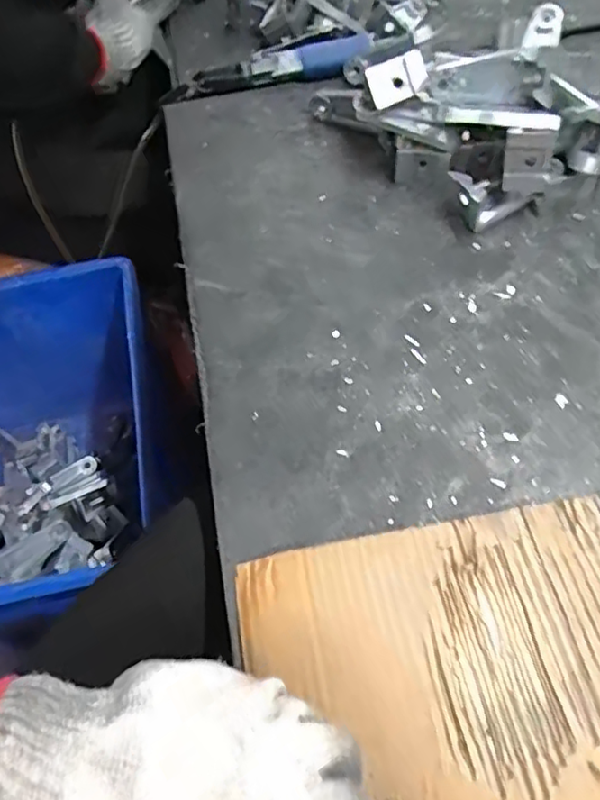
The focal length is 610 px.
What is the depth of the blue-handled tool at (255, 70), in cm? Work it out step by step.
Edge pixels: (161, 103), (371, 38)
True size across the line of sight ≈ 22.5 cm
Size in the image = √((371 - 161)² + (103 - 38)²) = 220 px
Depth = focal length · true size / size in the image = 610 · 22.5 / 220 = 62.4 cm
